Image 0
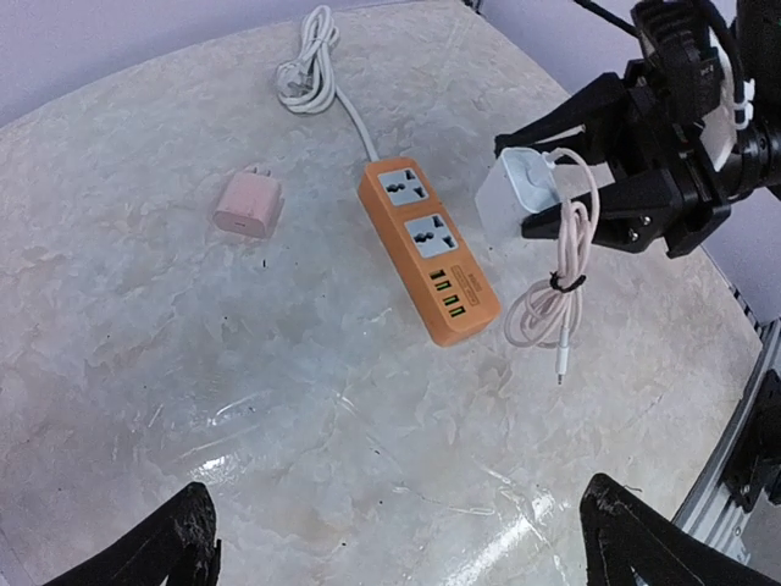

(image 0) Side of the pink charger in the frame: left.
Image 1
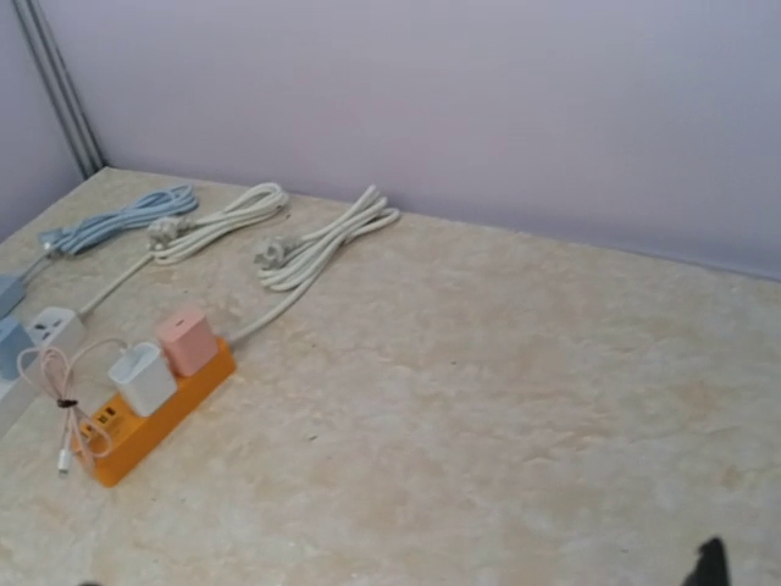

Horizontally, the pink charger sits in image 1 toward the left.
